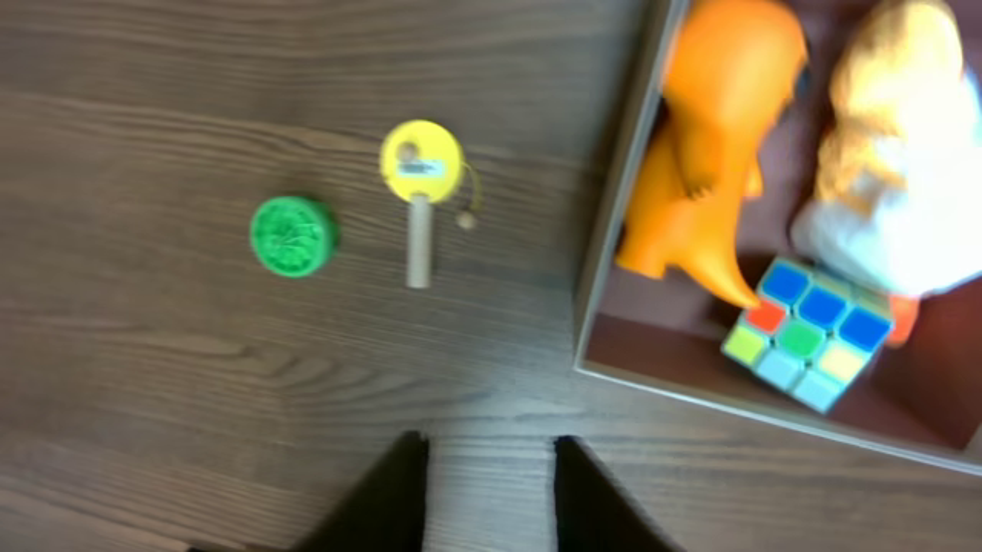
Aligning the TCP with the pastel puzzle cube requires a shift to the right.
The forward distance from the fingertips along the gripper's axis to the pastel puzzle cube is 13.4 centimeters.
